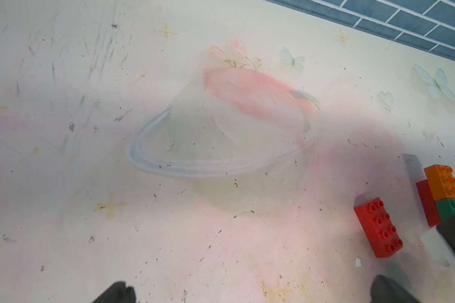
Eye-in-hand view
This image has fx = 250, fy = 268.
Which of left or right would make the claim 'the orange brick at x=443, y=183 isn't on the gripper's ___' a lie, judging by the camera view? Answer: right
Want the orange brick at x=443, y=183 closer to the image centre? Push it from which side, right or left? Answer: right
